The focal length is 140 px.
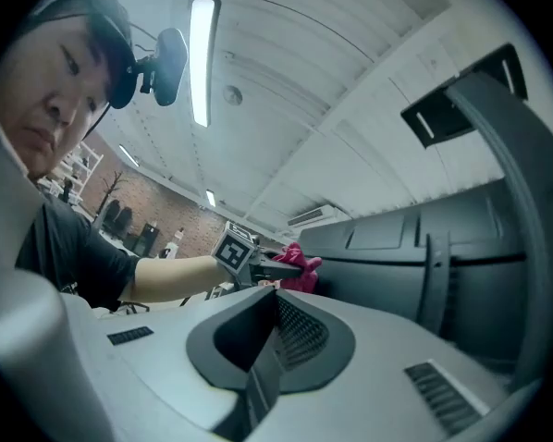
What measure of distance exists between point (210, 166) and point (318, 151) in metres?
2.092

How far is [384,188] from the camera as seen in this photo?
1.531 metres

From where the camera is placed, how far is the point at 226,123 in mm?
1494

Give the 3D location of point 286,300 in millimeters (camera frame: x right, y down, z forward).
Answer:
(7, 57, 91)

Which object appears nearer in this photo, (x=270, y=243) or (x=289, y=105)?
(x=289, y=105)

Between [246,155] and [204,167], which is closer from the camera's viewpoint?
[246,155]

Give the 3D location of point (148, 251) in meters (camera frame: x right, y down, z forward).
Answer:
(-3.696, 0.875, 3.156)

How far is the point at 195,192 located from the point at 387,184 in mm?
4515

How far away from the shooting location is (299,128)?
50.82 inches

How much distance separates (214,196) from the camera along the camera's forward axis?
3.075m

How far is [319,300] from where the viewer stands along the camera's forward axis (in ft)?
0.283

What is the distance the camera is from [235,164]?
220.5 centimetres

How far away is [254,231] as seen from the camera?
167.59 inches

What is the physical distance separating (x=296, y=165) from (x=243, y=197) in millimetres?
1737

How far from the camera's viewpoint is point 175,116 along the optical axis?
60.07 inches

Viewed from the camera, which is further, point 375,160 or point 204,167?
point 204,167

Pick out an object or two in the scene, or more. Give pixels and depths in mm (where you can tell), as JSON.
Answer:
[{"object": "cloth", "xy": [307, 280], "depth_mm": 303}, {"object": "screen", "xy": [399, 248]}]

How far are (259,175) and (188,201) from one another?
9.403 feet
